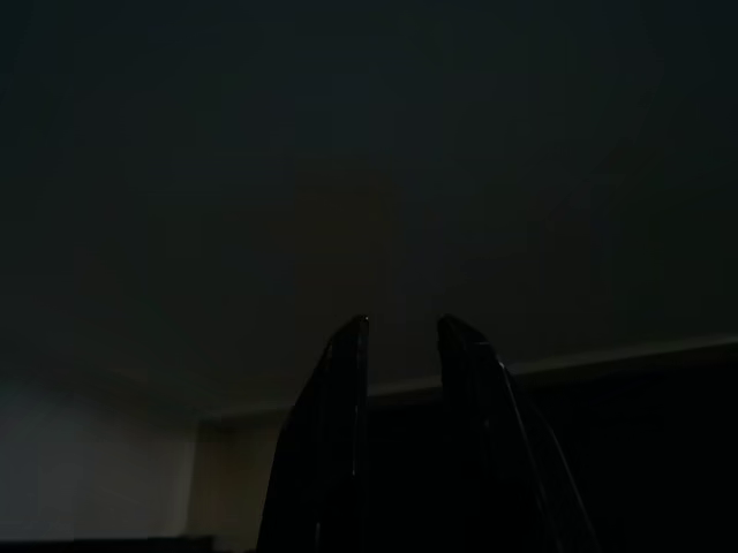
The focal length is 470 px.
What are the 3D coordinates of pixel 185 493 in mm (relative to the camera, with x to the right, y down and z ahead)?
(-332, 380, 821)

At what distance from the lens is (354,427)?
7.6 centimetres

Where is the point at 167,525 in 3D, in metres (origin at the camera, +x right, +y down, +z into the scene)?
(-0.345, 0.415, 0.781)

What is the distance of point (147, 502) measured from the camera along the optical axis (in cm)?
76.3

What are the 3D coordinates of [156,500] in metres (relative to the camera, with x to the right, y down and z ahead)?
(-0.361, 0.371, 0.776)

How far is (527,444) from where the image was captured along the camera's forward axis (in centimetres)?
7.2

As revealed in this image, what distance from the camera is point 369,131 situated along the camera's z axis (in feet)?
0.953

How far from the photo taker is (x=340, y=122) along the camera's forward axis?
0.928 ft

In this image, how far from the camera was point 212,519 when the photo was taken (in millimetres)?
850

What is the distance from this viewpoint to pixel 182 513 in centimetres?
81.1

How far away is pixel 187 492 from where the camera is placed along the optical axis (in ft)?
2.712

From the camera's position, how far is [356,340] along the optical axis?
95 millimetres
